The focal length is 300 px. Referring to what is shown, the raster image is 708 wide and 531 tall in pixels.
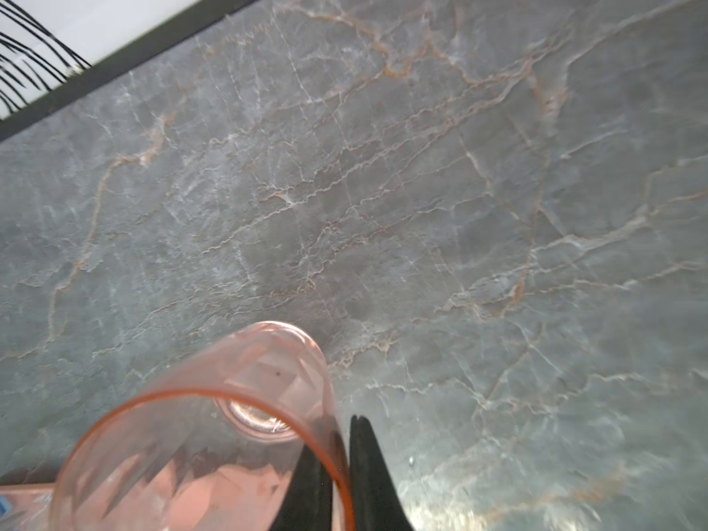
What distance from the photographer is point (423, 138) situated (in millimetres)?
154

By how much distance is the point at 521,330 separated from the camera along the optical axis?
0.475 ft

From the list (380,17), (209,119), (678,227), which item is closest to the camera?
(678,227)

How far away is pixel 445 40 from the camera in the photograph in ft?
0.491

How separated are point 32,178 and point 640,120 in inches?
15.75

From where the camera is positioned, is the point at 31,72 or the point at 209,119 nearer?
the point at 209,119

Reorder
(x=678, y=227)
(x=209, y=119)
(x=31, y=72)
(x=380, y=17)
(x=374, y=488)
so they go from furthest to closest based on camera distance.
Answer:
(x=31, y=72), (x=209, y=119), (x=380, y=17), (x=678, y=227), (x=374, y=488)

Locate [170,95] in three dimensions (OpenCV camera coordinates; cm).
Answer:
(-12.4, -10.8, 19.4)

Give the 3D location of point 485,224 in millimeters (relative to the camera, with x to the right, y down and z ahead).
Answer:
(63, -19, 147)

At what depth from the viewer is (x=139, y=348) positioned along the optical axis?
0.677 feet

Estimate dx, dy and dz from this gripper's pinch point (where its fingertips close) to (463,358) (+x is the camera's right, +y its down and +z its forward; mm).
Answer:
(60, -6, 57)

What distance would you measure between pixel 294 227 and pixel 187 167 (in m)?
0.087

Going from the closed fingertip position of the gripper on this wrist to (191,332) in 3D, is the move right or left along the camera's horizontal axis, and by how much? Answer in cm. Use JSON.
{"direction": "left", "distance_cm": 10.3}

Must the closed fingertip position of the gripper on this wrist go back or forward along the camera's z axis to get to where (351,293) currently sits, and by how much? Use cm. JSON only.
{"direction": "forward", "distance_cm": 7.1}

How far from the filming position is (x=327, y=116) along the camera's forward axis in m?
0.166

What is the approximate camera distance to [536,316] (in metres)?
0.143

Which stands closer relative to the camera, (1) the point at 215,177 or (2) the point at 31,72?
(1) the point at 215,177

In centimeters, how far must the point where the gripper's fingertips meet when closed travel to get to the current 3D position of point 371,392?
7.3

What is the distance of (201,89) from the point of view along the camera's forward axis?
187mm

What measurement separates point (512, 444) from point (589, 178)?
120mm

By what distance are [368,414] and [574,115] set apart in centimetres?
16.8

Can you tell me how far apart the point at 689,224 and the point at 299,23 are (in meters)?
0.207

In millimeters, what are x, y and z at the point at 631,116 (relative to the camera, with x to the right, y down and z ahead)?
(117, -59, 132)

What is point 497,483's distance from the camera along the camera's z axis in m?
0.149

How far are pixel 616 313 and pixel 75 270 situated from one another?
1.128 feet

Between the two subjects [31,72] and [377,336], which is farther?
[31,72]

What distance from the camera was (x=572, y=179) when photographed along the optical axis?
138 mm
